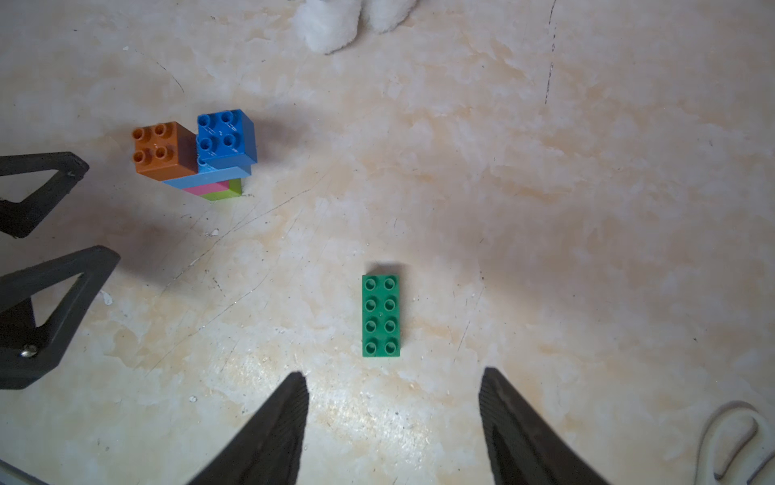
Input: Quick one: left or right to line the gripper up with the longer light blue brick at pixel 211,174?
Output: left
Input: in the photo, which way should the gripper shift sideways to get in line with the orange square?
Output: left
